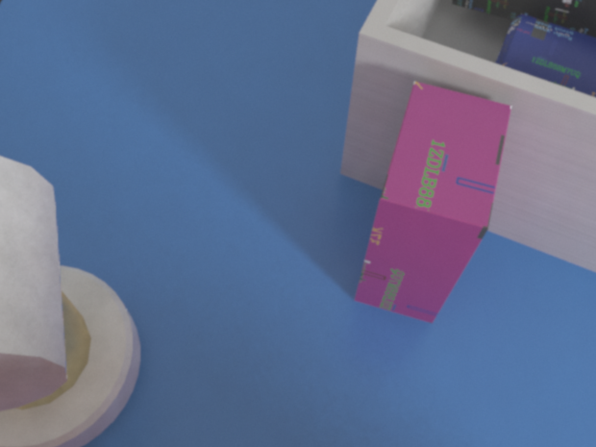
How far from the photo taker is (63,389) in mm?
437

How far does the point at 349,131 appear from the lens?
51.1cm

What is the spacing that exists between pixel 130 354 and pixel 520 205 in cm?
31.1

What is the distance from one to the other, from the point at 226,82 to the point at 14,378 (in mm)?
362

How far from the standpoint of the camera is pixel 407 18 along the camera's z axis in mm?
500

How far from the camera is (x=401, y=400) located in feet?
1.561

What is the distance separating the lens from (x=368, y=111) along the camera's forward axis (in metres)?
0.481

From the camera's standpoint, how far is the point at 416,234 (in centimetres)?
39.1

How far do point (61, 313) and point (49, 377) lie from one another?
0.109 ft

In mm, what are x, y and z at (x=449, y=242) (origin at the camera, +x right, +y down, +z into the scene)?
(92, 12, 388)

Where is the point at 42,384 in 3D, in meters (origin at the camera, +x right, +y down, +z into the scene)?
(-0.136, 0.086, 0.349)

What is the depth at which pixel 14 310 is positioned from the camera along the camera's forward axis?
1.032 ft

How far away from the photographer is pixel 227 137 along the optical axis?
58.4 cm

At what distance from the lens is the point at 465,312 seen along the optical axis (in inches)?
20.02

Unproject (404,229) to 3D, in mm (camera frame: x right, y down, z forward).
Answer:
(65, 3, 391)
